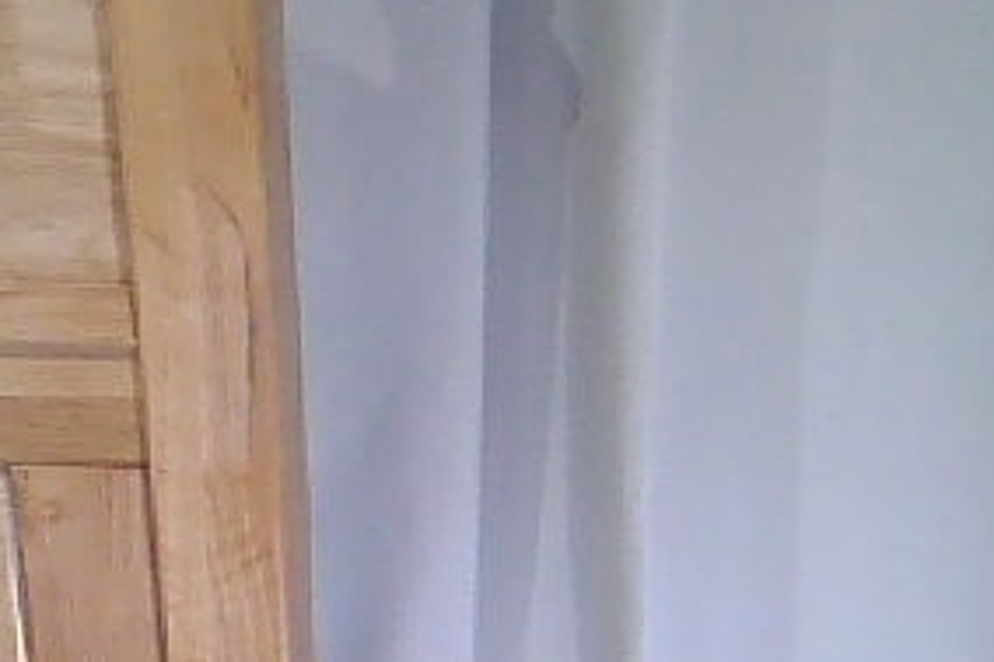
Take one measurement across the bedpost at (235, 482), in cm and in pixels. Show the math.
Real size ≈ 7.0 cm
Opposite edges: (153, 488), (304, 478)
Apparent size = sqrt((304 - 153)^2 + (488 - 478)^2) = 151 px
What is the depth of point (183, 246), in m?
0.761
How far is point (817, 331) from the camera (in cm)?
89.1
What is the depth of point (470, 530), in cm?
95.1
